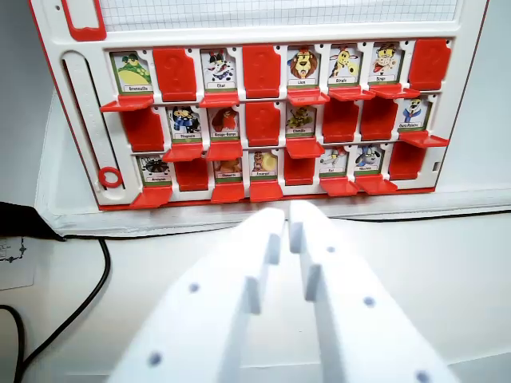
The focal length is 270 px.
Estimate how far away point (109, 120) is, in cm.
21.7
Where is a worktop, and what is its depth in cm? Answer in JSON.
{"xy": [448, 264], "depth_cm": 26.6}
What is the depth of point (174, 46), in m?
0.197
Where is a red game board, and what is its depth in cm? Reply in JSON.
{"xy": [80, 104], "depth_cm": 21.1}
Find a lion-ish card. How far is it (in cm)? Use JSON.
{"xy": [303, 66], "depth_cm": 21.3}
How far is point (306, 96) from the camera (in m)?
0.206
